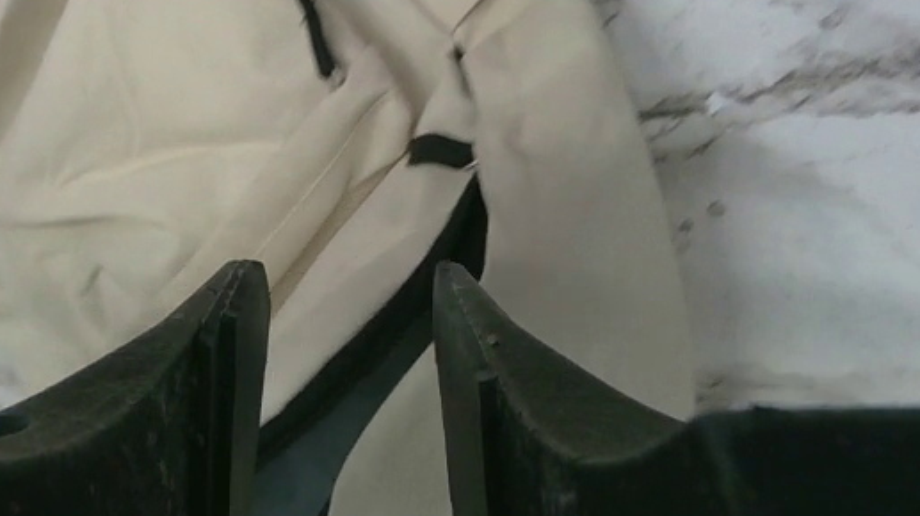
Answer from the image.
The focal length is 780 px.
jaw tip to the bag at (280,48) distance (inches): 7
